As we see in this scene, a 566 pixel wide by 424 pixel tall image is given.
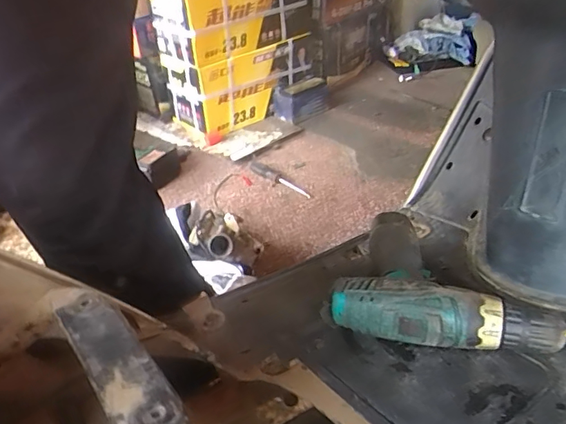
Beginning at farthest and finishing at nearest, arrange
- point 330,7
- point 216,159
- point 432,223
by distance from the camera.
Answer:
1. point 330,7
2. point 216,159
3. point 432,223

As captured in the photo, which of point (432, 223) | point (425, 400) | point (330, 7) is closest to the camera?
point (425, 400)

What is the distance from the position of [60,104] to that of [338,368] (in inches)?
12.01

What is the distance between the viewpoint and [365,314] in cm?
42.0

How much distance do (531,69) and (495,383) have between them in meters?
0.313

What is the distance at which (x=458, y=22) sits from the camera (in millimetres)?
1646

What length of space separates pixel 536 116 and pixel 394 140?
837mm

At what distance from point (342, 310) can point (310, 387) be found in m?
0.071

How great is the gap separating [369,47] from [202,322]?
1.404 meters

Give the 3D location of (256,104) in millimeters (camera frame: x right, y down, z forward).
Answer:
(-73, -303, 1347)

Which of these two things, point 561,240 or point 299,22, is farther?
point 299,22

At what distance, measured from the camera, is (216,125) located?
50.53 inches

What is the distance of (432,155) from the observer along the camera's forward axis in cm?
70.3

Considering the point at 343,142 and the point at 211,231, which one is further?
the point at 343,142

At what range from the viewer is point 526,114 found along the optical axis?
46.7 cm

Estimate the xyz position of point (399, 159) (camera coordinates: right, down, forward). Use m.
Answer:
(0.291, -0.131, 1.199)

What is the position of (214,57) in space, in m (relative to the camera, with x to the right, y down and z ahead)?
(-0.170, -0.385, 1.196)

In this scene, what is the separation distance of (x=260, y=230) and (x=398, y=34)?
1164 millimetres

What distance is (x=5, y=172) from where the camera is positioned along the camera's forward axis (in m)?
0.345

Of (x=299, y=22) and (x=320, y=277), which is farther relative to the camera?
(x=299, y=22)

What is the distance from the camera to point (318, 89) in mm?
1405

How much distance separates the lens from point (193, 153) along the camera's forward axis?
1258mm

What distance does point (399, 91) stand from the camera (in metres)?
1.546
